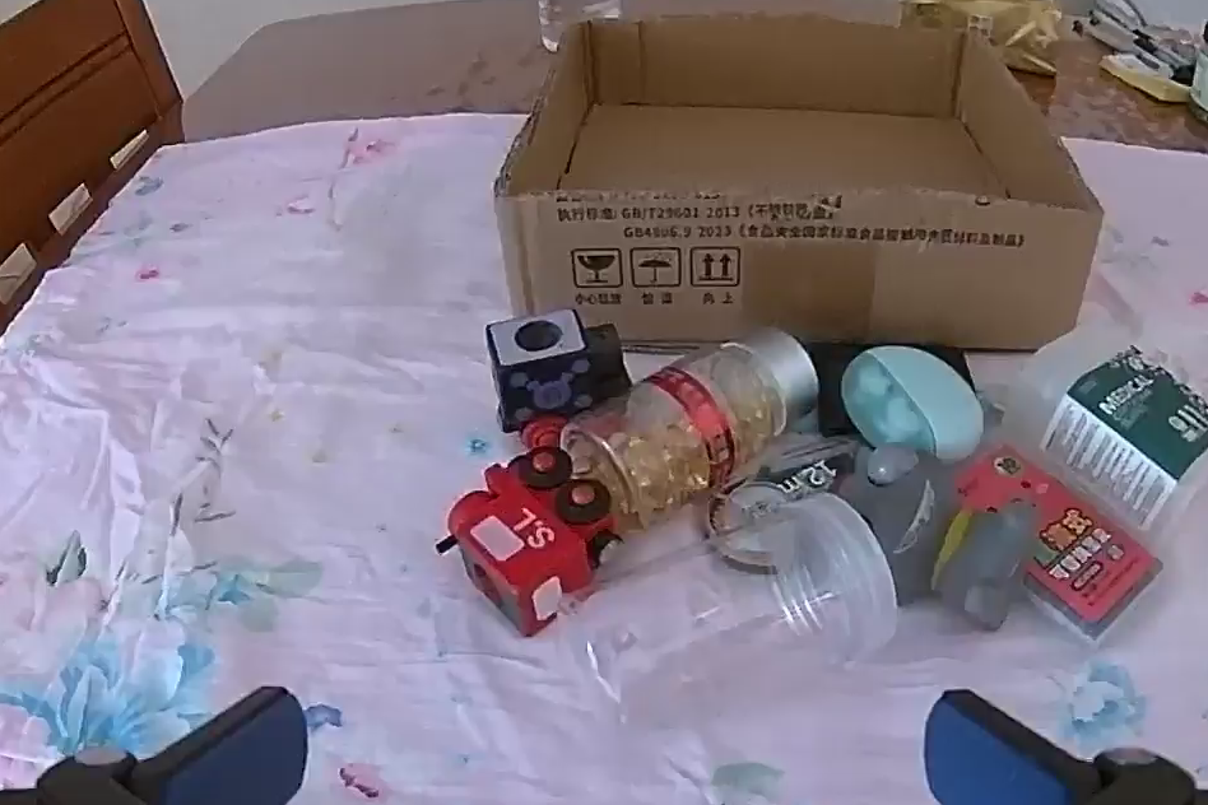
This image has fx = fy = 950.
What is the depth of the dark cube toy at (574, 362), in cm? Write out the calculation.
Real size ~ 4.7 cm
Opposite edges: (496, 378), (621, 353)
Apparent size = sqrt((621 - 496)**2 + (378 - 353)**2) = 127 px
Distance from the camera = focal length * real size / apparent size = 950 * 4.7 / 127 = 35.2 cm
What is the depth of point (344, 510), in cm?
34.9
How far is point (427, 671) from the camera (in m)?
0.298
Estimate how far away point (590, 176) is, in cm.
49.6
